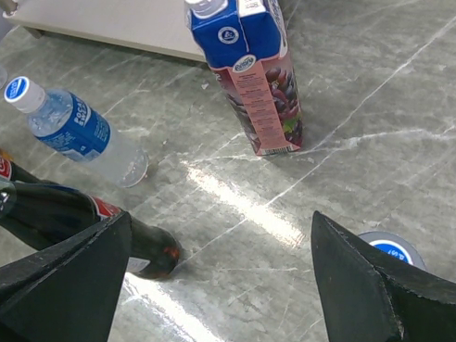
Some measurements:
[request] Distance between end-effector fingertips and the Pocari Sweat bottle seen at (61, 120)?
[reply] ~29.9 cm
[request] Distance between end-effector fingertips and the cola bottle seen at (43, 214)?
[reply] ~18.8 cm
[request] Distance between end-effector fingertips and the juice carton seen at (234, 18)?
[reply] ~18.5 cm
